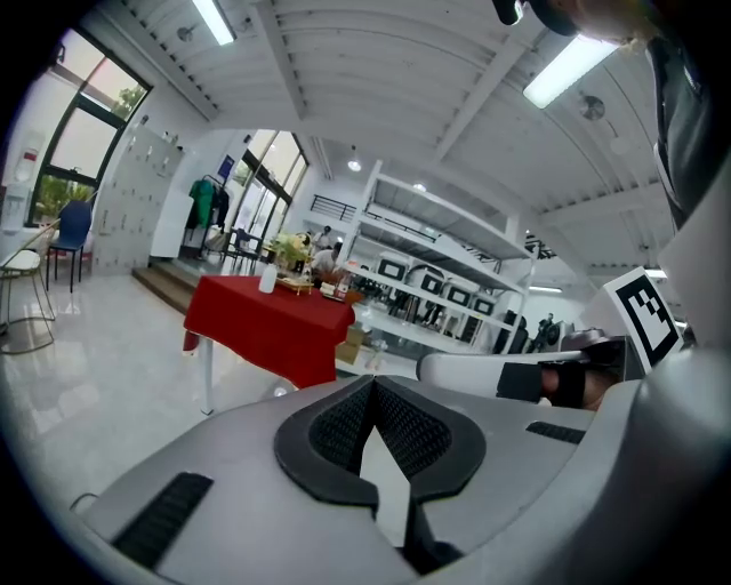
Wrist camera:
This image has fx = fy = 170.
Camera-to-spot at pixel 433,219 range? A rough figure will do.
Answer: Roughly 1.8 m from the viewpoint.
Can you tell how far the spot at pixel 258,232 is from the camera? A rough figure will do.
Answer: Roughly 4.7 m from the viewpoint.
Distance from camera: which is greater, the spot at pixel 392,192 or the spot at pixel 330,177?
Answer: It would be the spot at pixel 330,177.
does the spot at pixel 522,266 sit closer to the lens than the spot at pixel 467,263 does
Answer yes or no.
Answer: No
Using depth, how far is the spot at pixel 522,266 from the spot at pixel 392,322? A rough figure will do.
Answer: I get 1.9 m.
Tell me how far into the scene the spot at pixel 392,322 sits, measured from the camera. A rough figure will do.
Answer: It's 1.6 m away.
